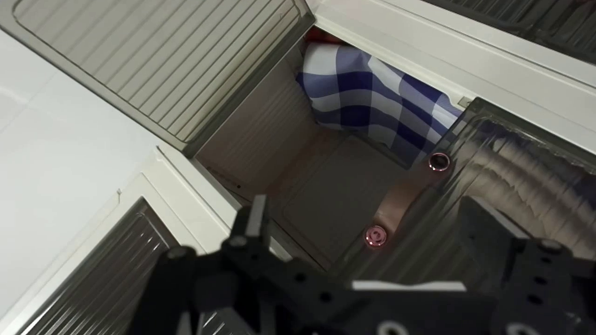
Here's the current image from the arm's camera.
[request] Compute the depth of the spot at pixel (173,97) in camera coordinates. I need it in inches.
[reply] 13 in.
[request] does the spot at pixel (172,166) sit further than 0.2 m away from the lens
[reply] Yes.
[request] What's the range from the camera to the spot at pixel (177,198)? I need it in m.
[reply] 0.34 m.
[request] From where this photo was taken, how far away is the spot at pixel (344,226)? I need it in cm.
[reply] 58 cm.
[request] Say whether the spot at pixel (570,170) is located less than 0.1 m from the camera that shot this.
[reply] No.
